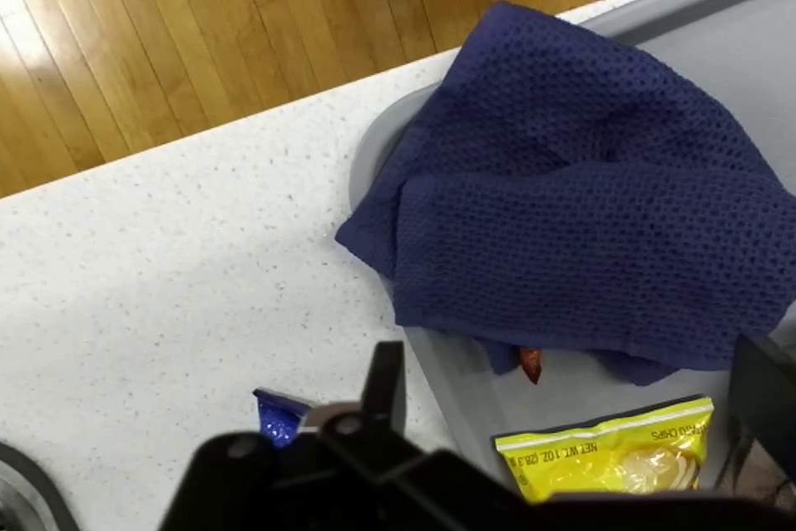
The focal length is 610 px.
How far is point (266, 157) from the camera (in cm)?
33.7
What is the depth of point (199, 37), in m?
1.141
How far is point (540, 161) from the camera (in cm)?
31.6
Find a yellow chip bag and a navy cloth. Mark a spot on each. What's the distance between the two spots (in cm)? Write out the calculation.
Yellow chip bag: at (632, 454), depth ≈ 35.9 cm
Navy cloth: at (576, 221), depth ≈ 28.6 cm
Difference in the image plane ≈ 13.8 cm
Depth difference = 35.9 - 28.6 = 7.3 cm
Straight-line distance = √(difference in the image plane² + depth difference²) = √(13.8² + 7.3²) = 15.6 cm
